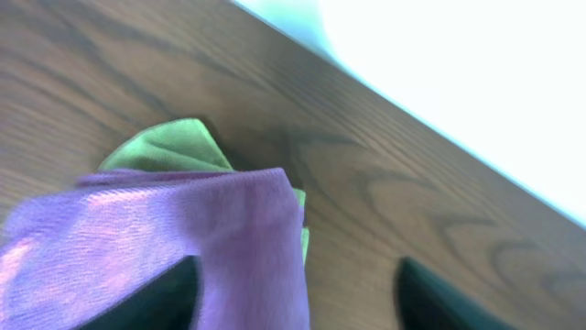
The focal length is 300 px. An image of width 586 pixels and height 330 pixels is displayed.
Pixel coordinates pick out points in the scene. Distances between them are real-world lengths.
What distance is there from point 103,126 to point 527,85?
15.33 inches

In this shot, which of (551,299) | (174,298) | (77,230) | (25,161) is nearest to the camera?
(174,298)

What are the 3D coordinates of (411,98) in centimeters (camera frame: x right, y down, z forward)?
(13.3, -7.7, 33.9)

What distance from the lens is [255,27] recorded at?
0.284 m

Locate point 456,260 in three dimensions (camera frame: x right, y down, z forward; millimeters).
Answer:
(182, 107, 334)

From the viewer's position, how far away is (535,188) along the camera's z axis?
16.06 inches

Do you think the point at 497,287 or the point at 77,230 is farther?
the point at 497,287

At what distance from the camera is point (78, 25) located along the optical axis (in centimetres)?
22.4

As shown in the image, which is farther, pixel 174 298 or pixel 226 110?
pixel 226 110

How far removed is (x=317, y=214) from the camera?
27.8 centimetres

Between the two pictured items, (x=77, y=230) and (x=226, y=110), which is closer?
(x=77, y=230)

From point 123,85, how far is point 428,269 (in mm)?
337

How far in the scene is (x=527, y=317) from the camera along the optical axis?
36.4cm

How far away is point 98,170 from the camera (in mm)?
214

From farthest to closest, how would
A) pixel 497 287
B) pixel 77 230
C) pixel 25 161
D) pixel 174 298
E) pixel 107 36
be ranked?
pixel 497 287 > pixel 107 36 > pixel 25 161 > pixel 77 230 > pixel 174 298

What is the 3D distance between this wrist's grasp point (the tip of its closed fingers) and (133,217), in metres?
0.109

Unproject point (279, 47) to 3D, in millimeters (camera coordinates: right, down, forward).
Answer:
(-15, -116, 290)

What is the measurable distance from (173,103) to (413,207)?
0.853 feet

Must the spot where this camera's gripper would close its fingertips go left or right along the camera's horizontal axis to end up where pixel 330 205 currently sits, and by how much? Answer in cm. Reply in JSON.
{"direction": "right", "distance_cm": 3.5}

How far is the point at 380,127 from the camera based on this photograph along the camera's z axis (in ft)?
1.057

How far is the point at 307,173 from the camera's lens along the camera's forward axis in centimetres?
28.0

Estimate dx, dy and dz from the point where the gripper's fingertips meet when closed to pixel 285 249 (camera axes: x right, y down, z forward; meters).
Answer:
(-0.006, 0.023, 0.104)

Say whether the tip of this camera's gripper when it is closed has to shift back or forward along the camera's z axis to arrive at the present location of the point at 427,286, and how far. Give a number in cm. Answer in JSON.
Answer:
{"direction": "back", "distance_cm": 2.3}

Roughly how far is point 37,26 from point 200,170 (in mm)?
158

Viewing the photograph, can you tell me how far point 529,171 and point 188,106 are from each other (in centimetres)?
43.0

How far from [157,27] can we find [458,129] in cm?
34.0

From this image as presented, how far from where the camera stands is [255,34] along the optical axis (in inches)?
11.12
